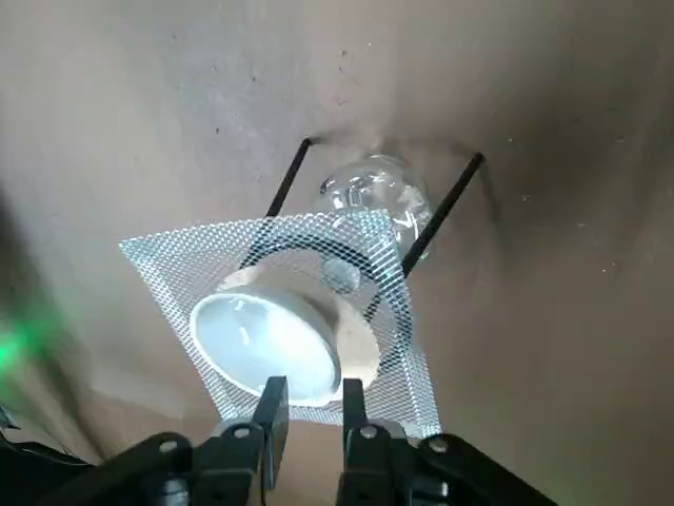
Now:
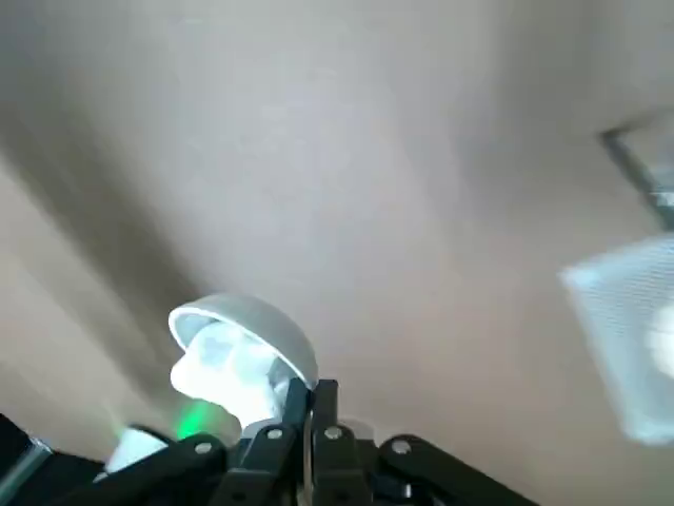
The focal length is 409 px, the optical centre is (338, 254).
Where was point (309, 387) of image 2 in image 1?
on the gripper
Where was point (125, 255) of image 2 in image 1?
out of view
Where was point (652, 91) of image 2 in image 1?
[332, 113]
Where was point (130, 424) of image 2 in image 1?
out of view
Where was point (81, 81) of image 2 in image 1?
out of view
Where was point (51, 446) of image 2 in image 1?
out of view
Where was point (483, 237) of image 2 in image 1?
[216, 217]
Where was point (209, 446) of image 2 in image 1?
on the gripper
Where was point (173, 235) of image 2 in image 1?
out of view
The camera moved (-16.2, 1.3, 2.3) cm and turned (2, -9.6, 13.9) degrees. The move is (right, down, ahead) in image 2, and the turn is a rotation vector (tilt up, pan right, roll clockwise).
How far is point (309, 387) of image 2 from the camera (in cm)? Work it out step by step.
In image 1: it moves with the camera, so can't triangulate
Estimated depth ≈ 13.9 cm
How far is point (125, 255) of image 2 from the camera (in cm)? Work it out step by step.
In image 1: out of view, so can't triangulate
Estimated depth ≈ 49.3 cm
